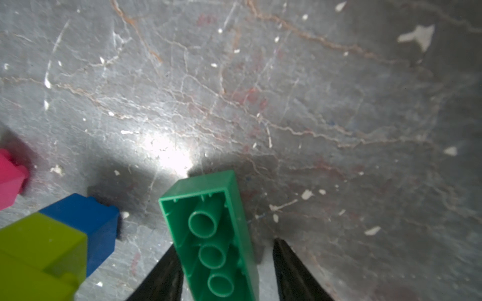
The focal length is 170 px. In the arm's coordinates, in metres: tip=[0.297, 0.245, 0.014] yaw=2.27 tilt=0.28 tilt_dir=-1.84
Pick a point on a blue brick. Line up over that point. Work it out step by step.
Blue brick: pixel (77, 210)
Going straight down, the gripper lands at: (235, 238)
Offset right in the image ~ -0.089 m
Offset up in the image ~ 0.016 m
Image right, in the arm's axes = (cos(yaw), sin(yaw)) = (cos(2.27), sin(2.27)) = (-0.644, 0.765)
Image up, in the arm's axes = (-sin(yaw), cos(yaw)) = (-0.765, -0.644)
Move = offset right * image right + offset up * image up = -0.089 * (-0.644, 0.765) + 0.016 * (-0.765, -0.644) = (0.045, -0.078) m
New position = tip + move = (0.297, 0.245) + (0.045, -0.078) = (0.342, 0.167) m
Distance to move = sqrt(0.045**2 + (-0.078)**2) = 0.090 m
Lined up before moving (within 0.02 m)? 0.090 >= 0.02, so no
